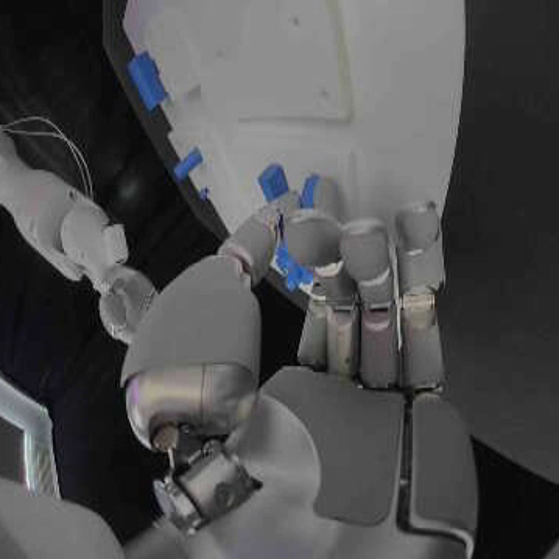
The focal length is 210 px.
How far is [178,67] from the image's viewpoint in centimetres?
14.6

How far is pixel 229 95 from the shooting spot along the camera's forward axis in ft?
0.426

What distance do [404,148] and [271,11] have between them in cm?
8.1

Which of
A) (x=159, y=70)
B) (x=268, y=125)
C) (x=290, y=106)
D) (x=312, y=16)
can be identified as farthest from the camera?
(x=159, y=70)

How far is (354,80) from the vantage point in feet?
0.238

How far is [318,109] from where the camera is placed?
0.291 ft

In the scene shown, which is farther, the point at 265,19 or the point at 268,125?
the point at 268,125

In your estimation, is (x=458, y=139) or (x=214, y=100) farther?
(x=214, y=100)

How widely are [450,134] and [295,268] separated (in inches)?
6.98

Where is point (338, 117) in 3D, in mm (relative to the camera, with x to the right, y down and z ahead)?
(28, -61, 84)

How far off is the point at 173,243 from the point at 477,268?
1.274 m

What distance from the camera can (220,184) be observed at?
0.858ft

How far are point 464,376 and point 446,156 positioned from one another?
199mm

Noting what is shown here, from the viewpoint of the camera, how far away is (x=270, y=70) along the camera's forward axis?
0.090m

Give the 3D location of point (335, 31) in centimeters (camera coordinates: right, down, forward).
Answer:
(2.1, -7.8, 5.8)

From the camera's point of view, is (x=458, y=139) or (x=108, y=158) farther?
(x=108, y=158)

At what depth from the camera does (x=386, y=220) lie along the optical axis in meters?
0.116

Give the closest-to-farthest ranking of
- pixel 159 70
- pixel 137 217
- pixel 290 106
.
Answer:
pixel 290 106 → pixel 159 70 → pixel 137 217

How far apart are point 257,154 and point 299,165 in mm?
51

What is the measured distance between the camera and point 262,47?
8.2cm

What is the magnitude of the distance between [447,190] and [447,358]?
0.160 meters

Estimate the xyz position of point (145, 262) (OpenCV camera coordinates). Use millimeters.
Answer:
(-813, -64, 1137)

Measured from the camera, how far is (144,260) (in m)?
1.146
